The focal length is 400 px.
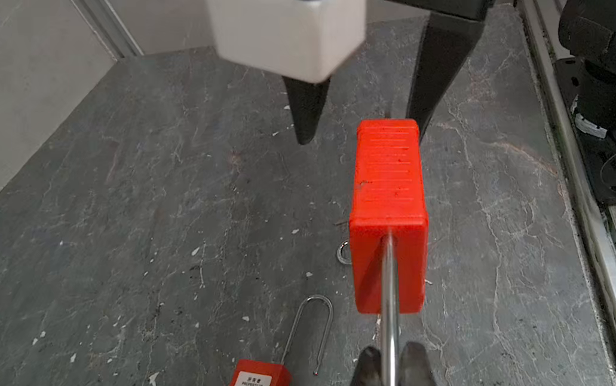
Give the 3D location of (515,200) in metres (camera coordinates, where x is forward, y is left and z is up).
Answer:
(0.347, -0.194, -0.007)

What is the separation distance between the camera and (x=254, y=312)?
0.38 meters

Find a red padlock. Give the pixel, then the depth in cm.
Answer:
[386,192], 10.7 cm

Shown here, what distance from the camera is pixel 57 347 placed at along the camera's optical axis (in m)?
0.44

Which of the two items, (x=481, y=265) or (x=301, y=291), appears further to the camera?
(x=301, y=291)

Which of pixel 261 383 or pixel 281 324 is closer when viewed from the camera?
pixel 261 383

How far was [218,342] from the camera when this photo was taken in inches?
14.82

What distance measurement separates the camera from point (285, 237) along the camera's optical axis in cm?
41.9

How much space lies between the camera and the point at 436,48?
0.15m

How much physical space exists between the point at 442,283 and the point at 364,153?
0.24 m

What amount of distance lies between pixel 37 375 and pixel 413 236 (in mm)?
431

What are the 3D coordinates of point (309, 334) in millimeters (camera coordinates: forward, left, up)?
(349, -6, -106)

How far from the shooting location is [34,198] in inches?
23.78

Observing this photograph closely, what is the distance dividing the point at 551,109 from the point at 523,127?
0.04 meters

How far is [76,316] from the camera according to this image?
45.3 cm

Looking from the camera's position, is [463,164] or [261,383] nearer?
[261,383]

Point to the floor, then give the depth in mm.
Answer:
(70, 242), 525 mm

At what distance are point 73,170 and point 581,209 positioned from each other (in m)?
0.62

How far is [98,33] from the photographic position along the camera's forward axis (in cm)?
79.9
